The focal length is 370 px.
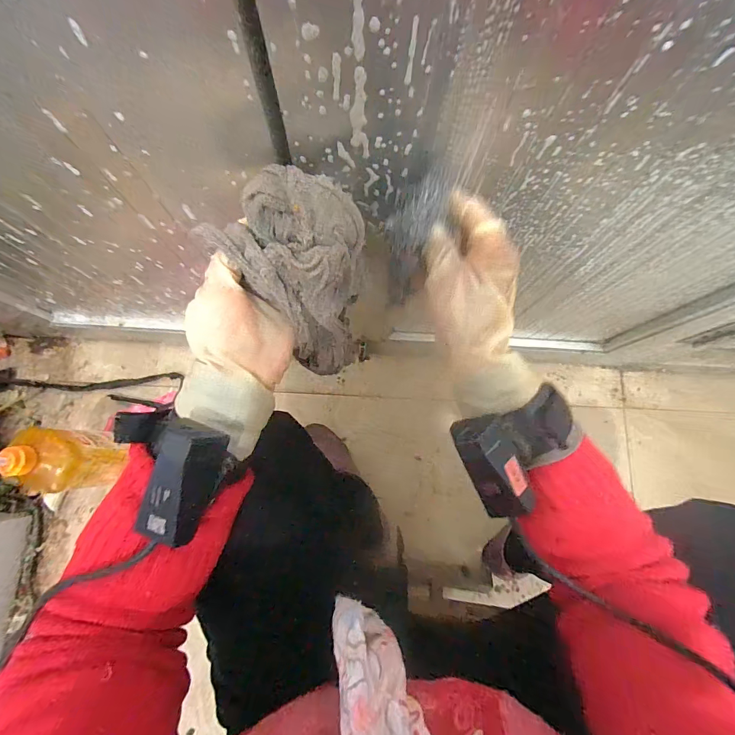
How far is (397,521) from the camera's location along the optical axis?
0.662 m

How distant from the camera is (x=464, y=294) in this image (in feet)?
0.782

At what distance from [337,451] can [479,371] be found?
440 mm

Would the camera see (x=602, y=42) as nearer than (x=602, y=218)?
Yes

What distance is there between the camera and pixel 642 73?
0.191 meters

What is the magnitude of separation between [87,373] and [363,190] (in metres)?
0.711

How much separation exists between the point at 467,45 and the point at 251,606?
1.678 ft

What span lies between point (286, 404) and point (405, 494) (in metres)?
0.270

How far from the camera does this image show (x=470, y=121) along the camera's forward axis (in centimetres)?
22.3

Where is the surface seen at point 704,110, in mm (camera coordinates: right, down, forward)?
(190, -145, 210)

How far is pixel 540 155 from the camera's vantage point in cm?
24.5

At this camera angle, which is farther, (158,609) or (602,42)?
(158,609)

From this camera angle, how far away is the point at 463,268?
23.9 centimetres

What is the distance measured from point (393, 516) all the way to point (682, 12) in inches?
26.02

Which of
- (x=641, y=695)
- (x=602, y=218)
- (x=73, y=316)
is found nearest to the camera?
(x=641, y=695)

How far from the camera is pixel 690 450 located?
0.717 m

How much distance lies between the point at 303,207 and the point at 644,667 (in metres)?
0.319

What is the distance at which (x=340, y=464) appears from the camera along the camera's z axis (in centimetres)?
63.4

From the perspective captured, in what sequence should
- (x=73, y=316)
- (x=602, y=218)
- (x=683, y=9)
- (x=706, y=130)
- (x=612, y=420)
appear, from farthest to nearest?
(x=612, y=420), (x=73, y=316), (x=602, y=218), (x=706, y=130), (x=683, y=9)

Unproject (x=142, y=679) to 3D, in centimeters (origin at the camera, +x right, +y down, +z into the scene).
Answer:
(-13.2, 18.4, 22.0)

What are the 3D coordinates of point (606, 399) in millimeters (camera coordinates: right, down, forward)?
(467, 63, 728)

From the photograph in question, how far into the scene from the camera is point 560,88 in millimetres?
201

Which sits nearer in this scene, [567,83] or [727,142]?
[567,83]
